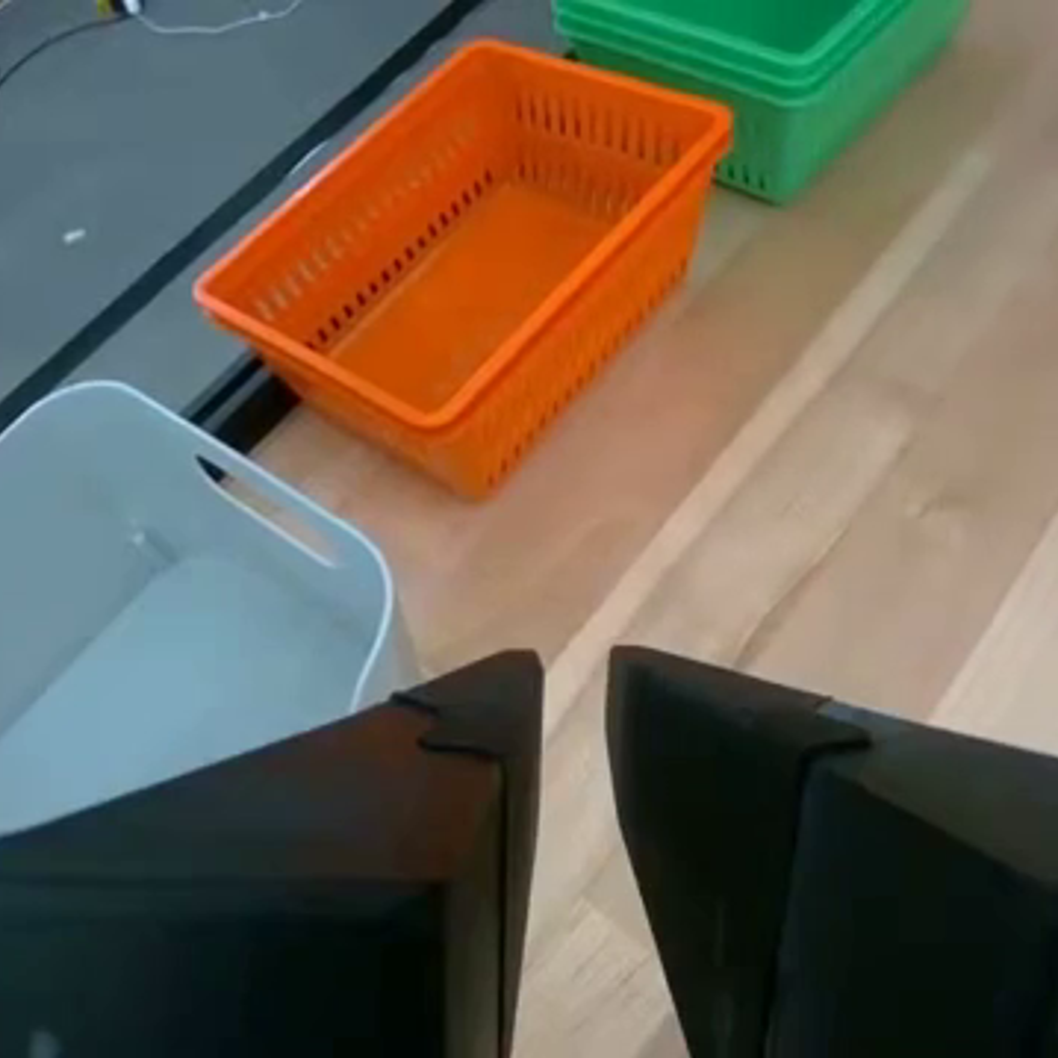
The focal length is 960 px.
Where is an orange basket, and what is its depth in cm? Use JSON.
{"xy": [452, 278], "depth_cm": 38.0}
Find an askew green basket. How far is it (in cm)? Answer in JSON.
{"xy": [811, 60], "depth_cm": 32.7}
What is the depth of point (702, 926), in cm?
7.8
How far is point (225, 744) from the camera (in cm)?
29.7
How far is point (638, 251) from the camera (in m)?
0.31
